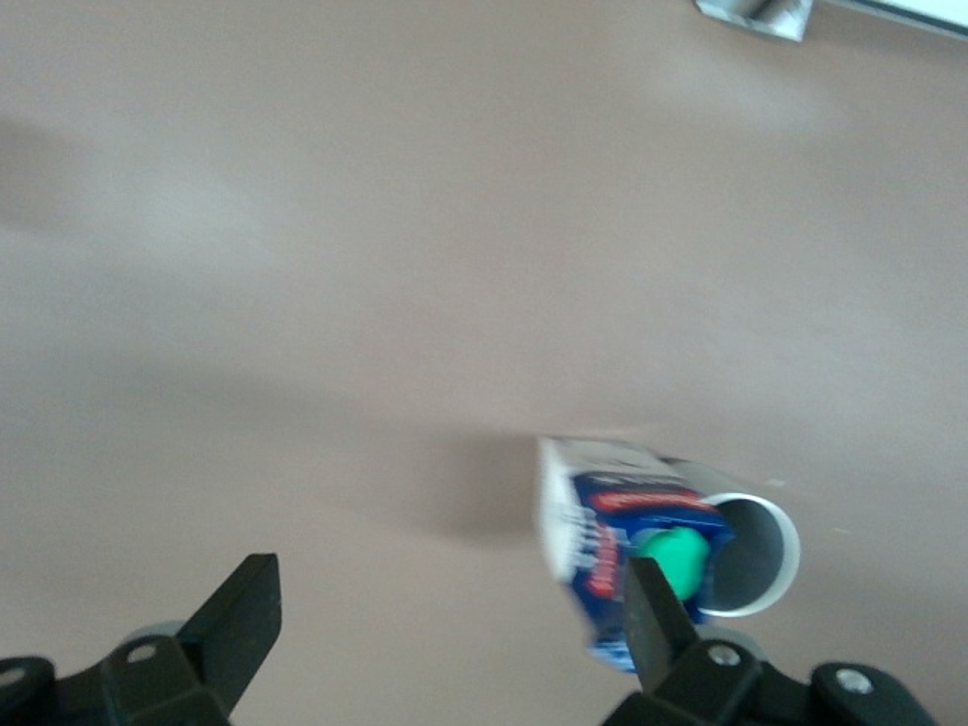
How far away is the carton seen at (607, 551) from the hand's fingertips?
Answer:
It's 14.9 cm.
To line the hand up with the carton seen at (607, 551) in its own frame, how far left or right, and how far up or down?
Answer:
Move 6.9 cm right and 4.0 cm down.
